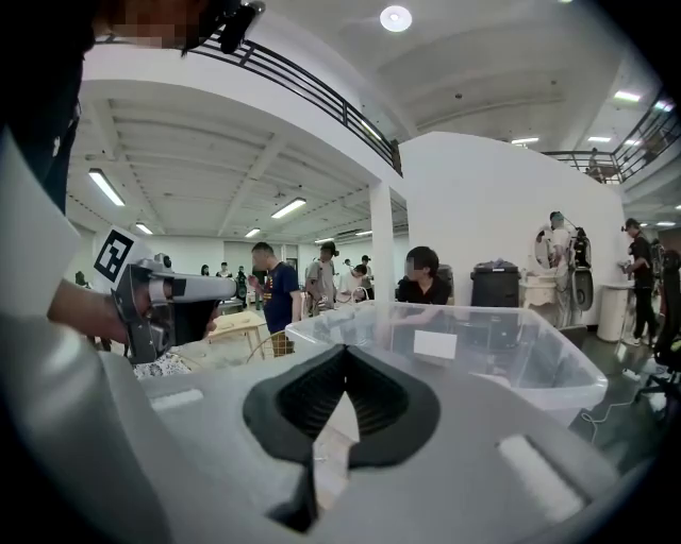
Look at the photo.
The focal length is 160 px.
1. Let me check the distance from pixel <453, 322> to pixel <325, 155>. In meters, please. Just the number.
1.97
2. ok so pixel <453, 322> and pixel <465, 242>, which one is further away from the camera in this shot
pixel <465, 242>
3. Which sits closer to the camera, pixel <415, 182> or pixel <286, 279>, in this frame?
pixel <286, 279>
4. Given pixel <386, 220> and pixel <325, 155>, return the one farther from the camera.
pixel <386, 220>
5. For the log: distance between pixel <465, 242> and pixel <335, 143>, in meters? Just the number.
2.37
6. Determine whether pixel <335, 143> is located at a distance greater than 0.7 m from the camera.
Yes
